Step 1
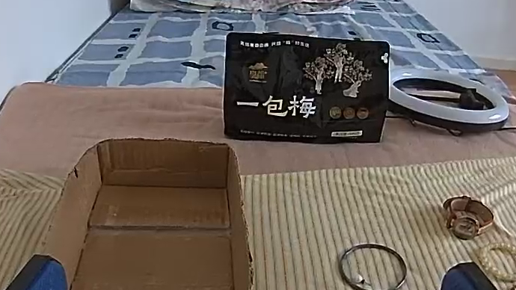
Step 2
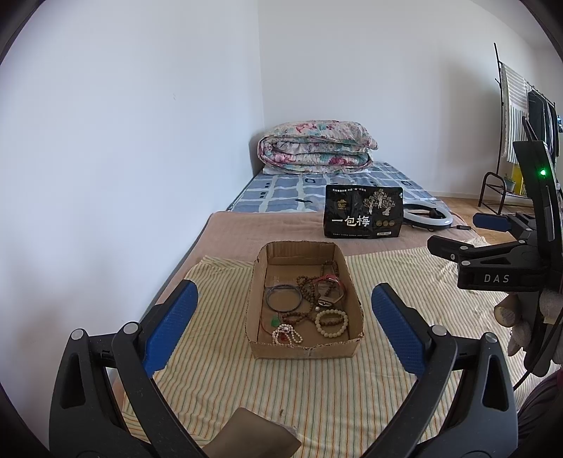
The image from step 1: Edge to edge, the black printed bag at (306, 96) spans 0.152 metres.
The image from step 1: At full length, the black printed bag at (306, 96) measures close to 0.239 metres.
